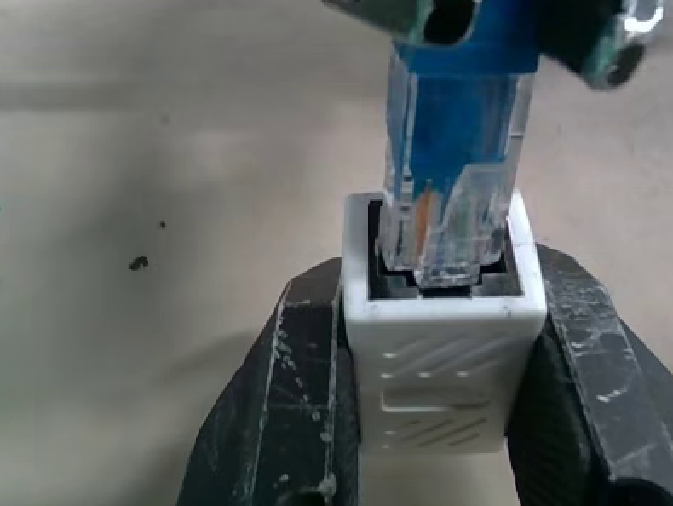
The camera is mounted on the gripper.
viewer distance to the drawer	no drawer in view
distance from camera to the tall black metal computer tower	not in this picture
